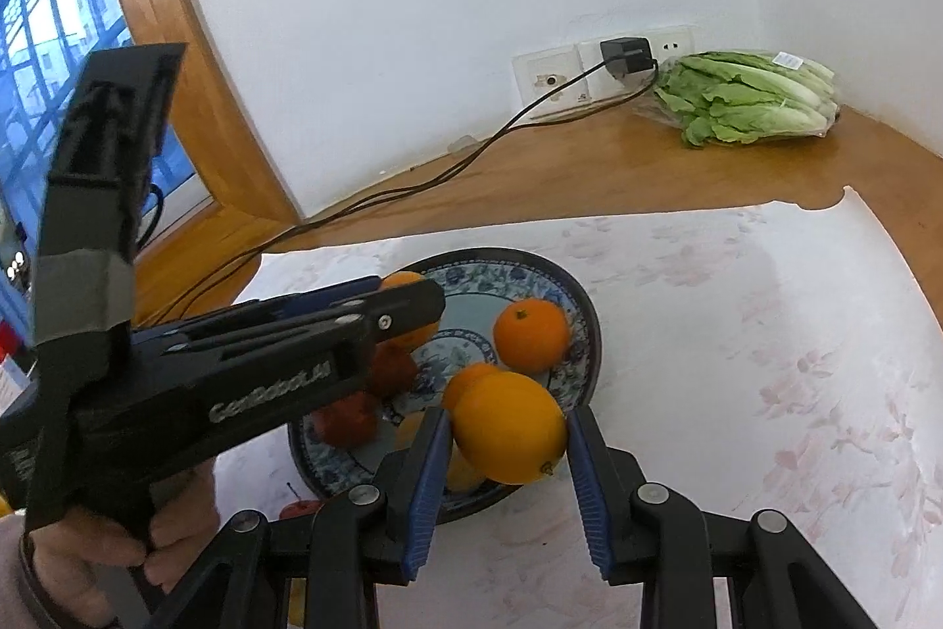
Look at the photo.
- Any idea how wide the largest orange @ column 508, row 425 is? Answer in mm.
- about 34 millimeters
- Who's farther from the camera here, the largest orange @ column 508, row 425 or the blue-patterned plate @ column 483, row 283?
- the blue-patterned plate
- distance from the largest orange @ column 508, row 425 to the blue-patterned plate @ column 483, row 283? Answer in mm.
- about 150 millimeters
